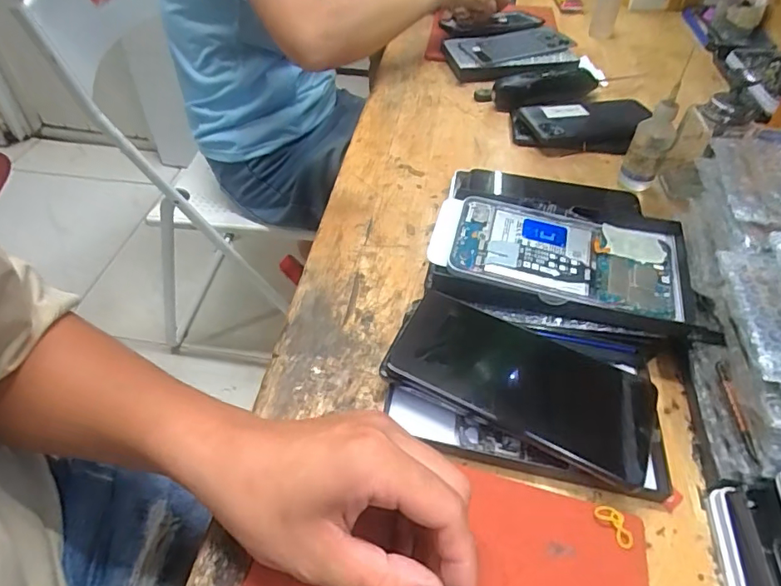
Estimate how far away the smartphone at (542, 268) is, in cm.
37.5
